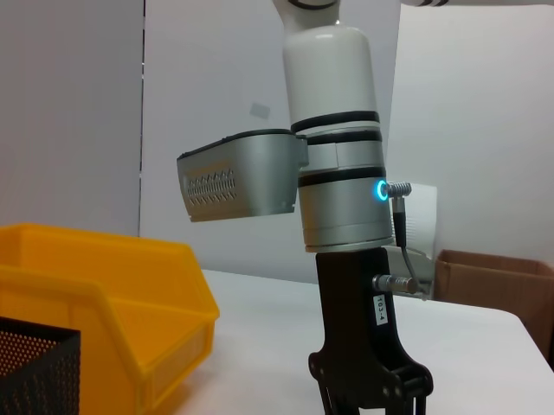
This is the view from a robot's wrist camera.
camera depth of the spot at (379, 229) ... 318 millimetres
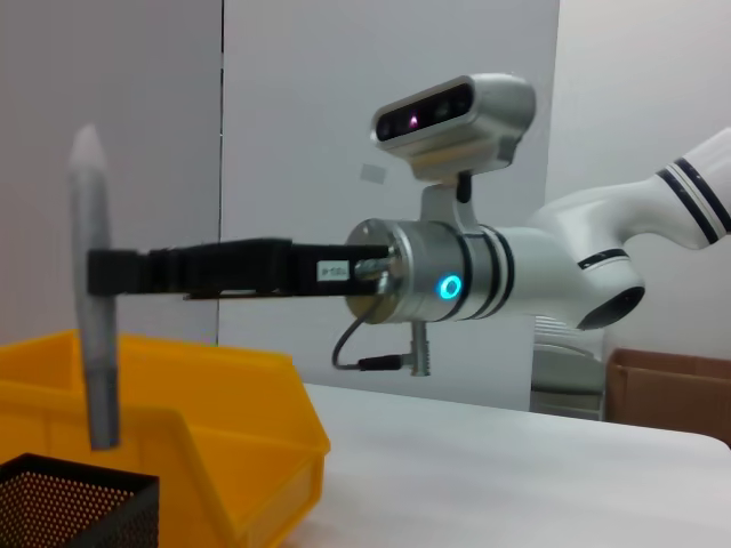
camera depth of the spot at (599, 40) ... 2456 millimetres
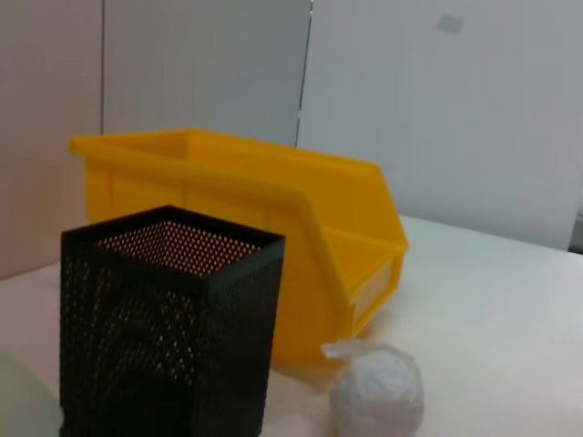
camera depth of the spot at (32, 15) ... 406 millimetres
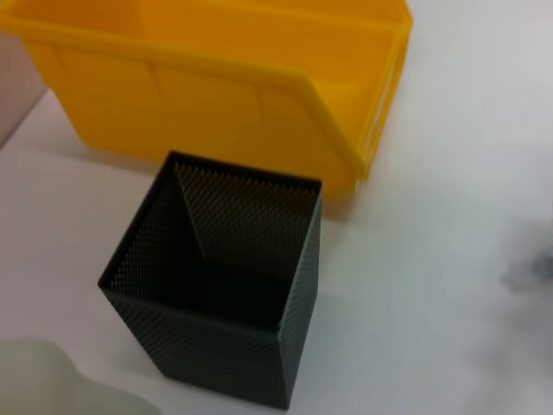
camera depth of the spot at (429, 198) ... 339 millimetres
